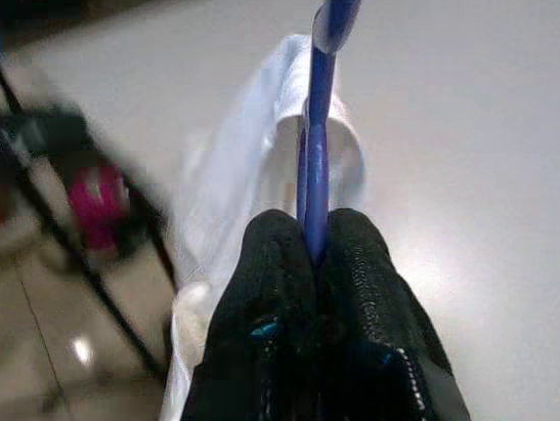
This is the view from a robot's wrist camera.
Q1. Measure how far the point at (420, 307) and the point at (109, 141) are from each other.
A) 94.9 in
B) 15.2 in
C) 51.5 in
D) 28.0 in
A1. B

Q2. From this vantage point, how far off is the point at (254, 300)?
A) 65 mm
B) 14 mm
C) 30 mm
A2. A

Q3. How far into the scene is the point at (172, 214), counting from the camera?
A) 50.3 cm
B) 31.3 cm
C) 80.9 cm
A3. B

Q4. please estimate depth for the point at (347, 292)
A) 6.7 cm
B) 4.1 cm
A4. A

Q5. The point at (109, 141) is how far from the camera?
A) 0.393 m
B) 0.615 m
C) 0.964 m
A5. A

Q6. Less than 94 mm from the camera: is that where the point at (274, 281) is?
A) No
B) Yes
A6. B

